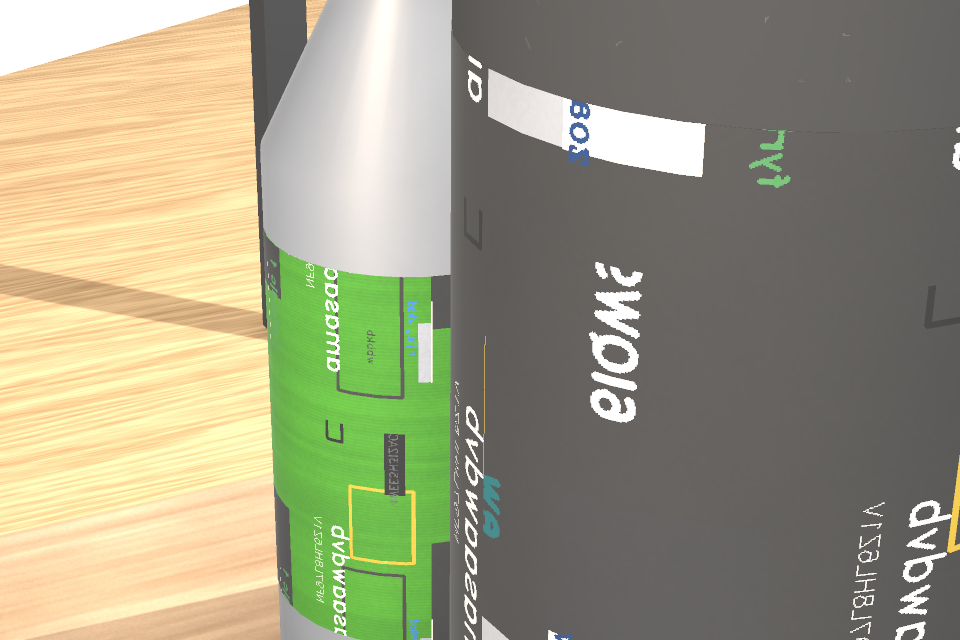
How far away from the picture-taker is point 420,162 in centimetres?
32.4

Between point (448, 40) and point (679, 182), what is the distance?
11.8 cm

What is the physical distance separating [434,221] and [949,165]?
5.04 inches

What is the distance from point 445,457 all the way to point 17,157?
10.032 feet

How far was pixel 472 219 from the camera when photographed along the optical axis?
0.245m

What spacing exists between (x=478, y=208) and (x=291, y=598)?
154mm

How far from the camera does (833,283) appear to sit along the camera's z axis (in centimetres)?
21.8

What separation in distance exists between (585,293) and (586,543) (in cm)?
3.5

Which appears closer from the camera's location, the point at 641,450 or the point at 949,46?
the point at 949,46

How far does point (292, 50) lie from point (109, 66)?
4.755ft

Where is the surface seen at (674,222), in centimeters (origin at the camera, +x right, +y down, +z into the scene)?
(2.3, -1.1, 21.8)

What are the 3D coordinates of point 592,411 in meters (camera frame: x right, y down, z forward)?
(0.014, 0.012, 0.234)

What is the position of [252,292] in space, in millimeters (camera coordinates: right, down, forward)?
(-336, -41, 2749)

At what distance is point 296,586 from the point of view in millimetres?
370

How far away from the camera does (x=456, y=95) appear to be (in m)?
0.246

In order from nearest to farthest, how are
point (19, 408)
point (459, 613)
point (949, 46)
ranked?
point (949, 46) < point (459, 613) < point (19, 408)

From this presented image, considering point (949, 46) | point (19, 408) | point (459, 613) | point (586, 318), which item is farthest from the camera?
point (19, 408)

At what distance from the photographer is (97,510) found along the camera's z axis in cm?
216.9

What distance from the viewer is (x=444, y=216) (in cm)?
32.6

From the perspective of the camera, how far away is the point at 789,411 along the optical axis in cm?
22.5

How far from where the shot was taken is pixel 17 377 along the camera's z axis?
248.4 centimetres

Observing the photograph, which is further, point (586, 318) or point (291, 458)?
point (291, 458)

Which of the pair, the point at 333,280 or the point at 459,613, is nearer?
the point at 459,613
